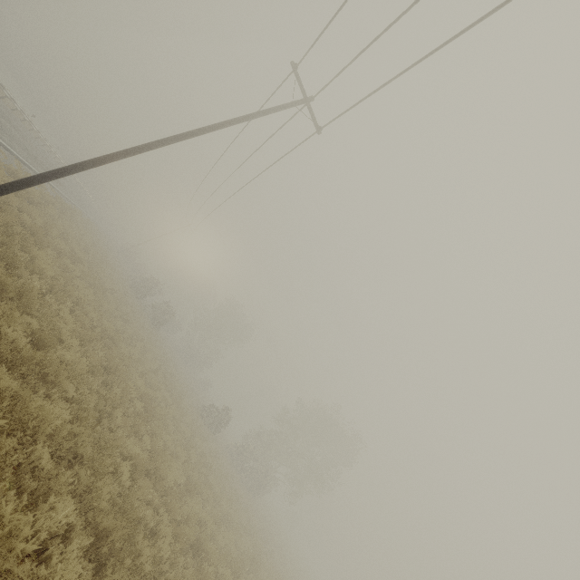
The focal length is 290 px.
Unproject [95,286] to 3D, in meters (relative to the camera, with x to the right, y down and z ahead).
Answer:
(-10.53, -0.17, 15.71)

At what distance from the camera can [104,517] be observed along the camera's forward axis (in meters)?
5.03

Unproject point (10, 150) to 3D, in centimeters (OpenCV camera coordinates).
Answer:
(-1497, -745, 1553)

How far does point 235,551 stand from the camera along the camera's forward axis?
11820mm

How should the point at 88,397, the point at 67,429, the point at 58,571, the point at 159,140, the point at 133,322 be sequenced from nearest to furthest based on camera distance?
1. the point at 58,571
2. the point at 67,429
3. the point at 88,397
4. the point at 159,140
5. the point at 133,322

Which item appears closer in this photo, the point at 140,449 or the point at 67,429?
the point at 67,429

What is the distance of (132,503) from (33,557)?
3047 mm

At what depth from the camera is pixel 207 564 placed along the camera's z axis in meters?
7.95

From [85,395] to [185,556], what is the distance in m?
5.22

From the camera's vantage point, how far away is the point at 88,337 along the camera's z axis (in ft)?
31.2

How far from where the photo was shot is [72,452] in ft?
18.4

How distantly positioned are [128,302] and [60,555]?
21948mm

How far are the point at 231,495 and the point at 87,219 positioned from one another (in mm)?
27206

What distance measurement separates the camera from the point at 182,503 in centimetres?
983

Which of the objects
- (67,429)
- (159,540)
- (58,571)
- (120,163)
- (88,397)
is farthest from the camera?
(120,163)

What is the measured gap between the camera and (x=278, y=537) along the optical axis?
31.4m

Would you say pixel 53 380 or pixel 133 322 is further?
pixel 133 322

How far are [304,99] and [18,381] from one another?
43.6 feet

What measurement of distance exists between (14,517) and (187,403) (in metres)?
22.3
